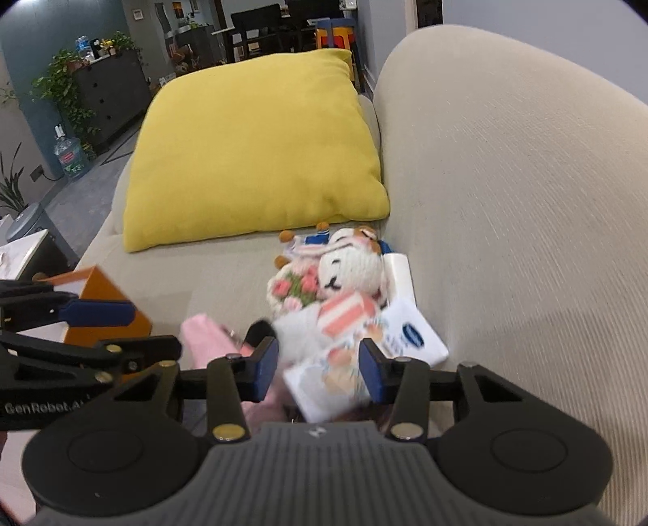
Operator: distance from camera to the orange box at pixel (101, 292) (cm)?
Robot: ~26.6 cm
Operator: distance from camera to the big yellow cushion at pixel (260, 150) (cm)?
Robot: ~39.8 cm
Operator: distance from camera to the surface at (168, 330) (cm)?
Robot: ~34.2 cm
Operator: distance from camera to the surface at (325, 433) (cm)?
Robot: ~5.8 cm
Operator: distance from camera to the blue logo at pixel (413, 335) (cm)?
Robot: ~21.7 cm
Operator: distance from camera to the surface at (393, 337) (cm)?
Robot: ~21.5 cm
